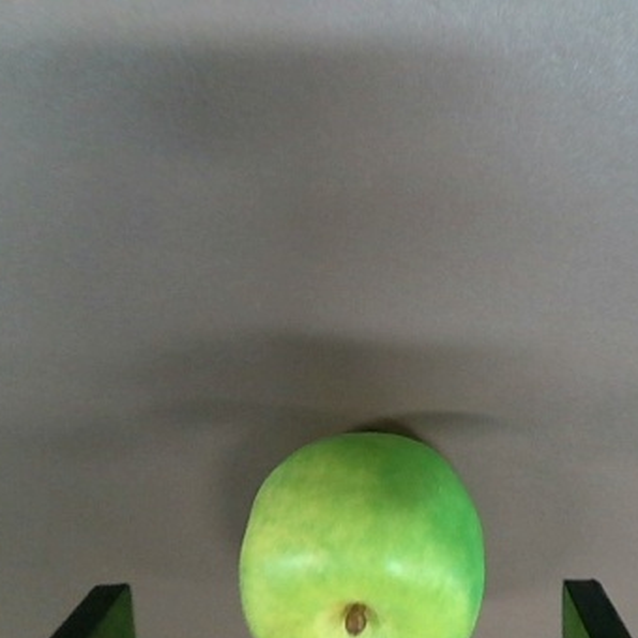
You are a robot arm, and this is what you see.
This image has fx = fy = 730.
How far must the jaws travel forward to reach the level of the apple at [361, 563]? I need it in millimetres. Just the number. 41
